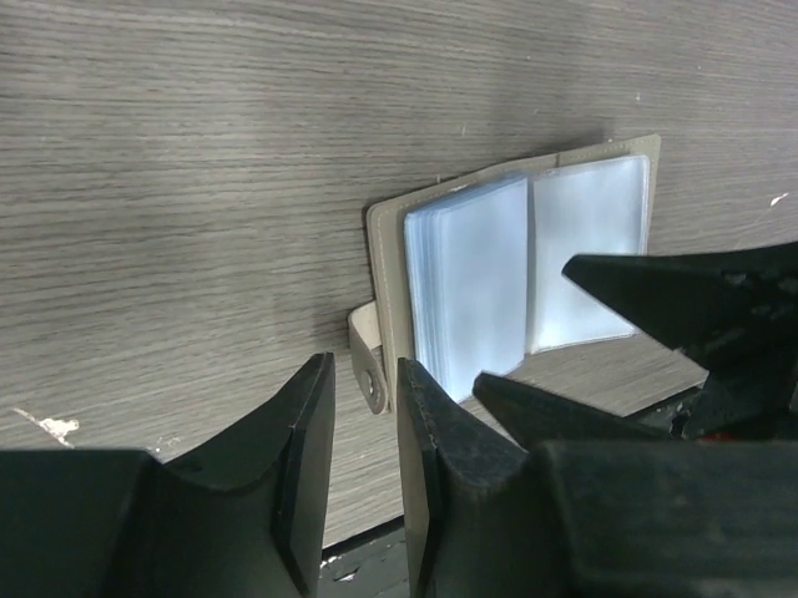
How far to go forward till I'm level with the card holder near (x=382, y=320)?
Something like 5.9 centimeters.
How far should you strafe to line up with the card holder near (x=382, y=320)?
About 0.7 centimeters to the right, I think.
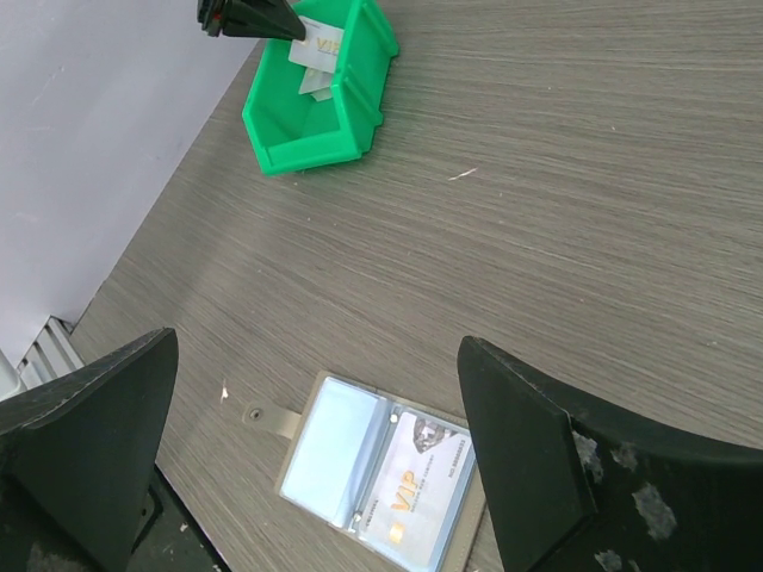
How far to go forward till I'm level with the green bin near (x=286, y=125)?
Something like 40.6 centimeters.
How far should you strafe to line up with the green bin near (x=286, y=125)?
About 3.7 centimeters to the left, I think.
